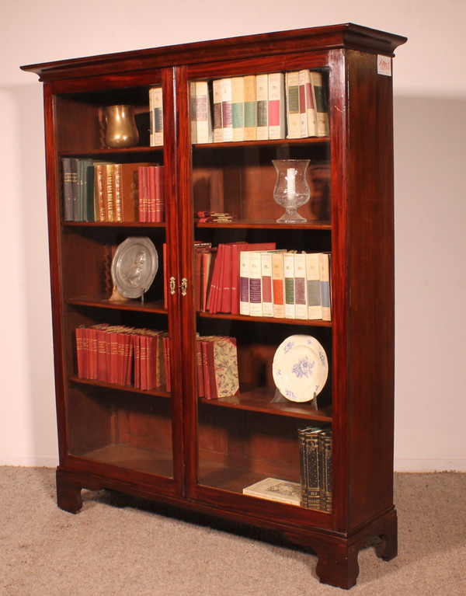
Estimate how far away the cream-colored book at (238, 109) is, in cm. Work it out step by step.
Edges: (237, 77), (237, 141)
Physical span ≈ 23.6 cm
Span in the image = 141 - 77 = 64 px
Focal length ≈ 720 px
Distance = focal length · physical span / span in the image = 720 · 23.6 / 64 = 265.5 cm
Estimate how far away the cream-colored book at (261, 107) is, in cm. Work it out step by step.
Edges: (262, 74), (262, 140)
Physical span ≈ 23.7 cm
Span in the image = 140 - 74 = 66 px
Distance = focal length · physical span / span in the image = 720 · 23.7 / 66 = 258.5 cm
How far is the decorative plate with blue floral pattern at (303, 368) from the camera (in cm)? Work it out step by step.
Edges: (300, 334), (300, 402)
Physical span ≈ 25.3 cm
Span in the image = 402 - 334 = 68 px
Distance = focal length · physical span / span in the image = 720 · 25.3 / 68 = 267.9 cm
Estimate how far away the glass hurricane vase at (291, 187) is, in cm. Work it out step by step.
Edges: (290, 159), (292, 223)
Physical span ≈ 23.4 cm
Span in the image = √((292 - 290)² + (223 - 159)²) = 64 px
Distance = focal length · physical span / span in the image = 720 · 23.4 / 64 = 263.2 cm
